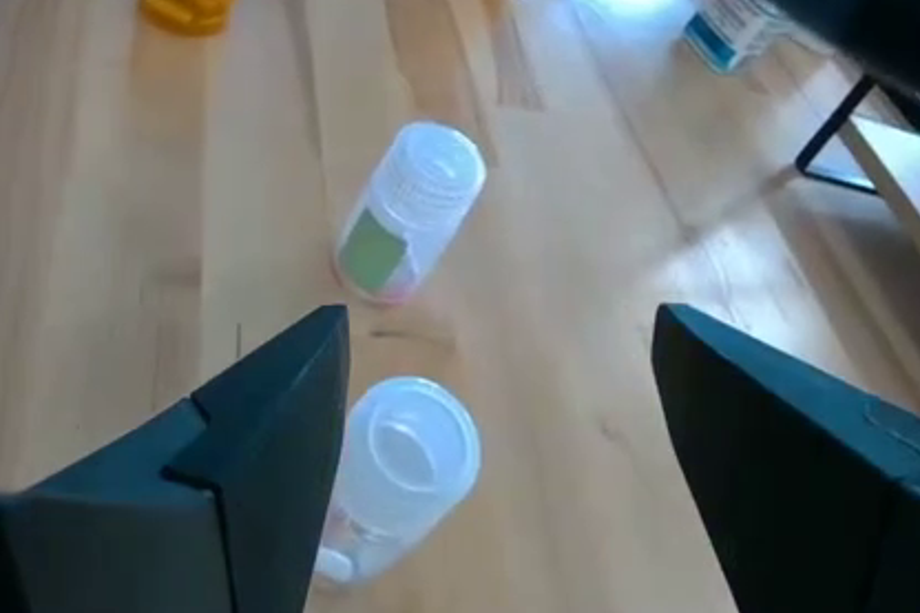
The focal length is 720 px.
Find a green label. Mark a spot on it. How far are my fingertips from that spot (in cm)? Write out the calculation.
Where the fingertips would meet: pixel (527, 353), depth ~ 10.9 cm
Green label: pixel (374, 248), depth ~ 24.5 cm
Ahead = object depth - fingertip depth = 24.5 - 10.9 = 13.6 cm
Right of the fingertips ~ -3.9 cm
Down from the fingertips ~ -1.2 cm
Total distance = sqrt(ahead**2 + right**2 + down**2) = sqrt(13.6**2 + (-3.9)**2 + (-1.2)**2) = 14.2 cm
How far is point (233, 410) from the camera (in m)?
0.071
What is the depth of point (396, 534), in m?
0.167
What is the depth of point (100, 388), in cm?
20.3
